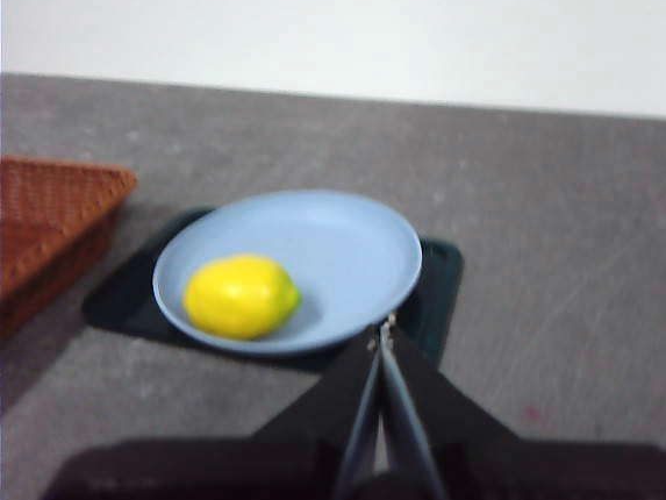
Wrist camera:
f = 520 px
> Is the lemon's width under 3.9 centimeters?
No
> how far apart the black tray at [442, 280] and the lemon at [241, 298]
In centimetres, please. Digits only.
16.0
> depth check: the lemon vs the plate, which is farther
plate
